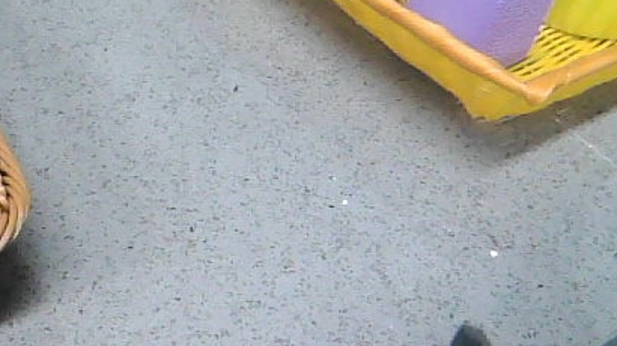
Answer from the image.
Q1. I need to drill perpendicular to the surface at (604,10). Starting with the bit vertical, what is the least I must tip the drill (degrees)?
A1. 88°

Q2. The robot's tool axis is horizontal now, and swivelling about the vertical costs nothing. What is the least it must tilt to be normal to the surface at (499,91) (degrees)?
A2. 28°

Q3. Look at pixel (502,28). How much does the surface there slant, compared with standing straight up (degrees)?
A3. 2°

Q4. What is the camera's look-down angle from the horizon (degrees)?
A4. 44°

